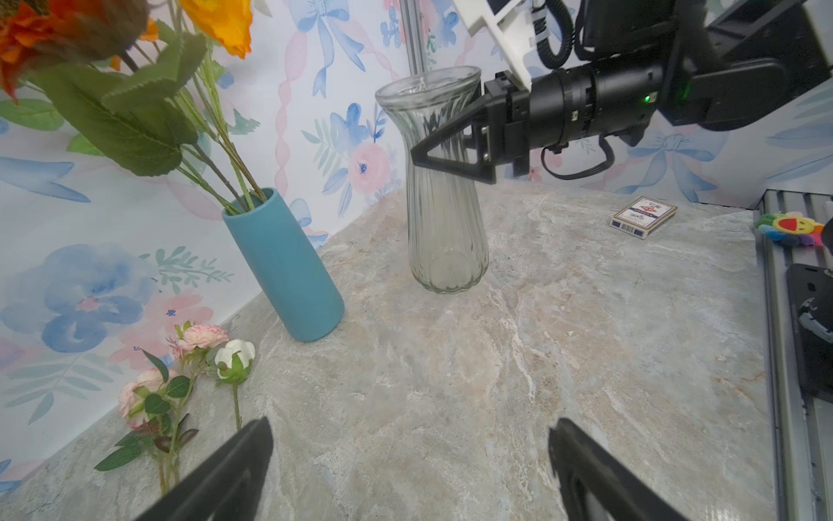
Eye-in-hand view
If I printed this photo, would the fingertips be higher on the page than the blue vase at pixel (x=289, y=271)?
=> No.
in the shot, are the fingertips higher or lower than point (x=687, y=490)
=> Higher.
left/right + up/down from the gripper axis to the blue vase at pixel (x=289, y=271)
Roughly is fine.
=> Left 16 centimeters; down 9 centimeters.
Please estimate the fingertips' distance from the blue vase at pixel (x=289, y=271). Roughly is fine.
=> Around 35 centimeters.
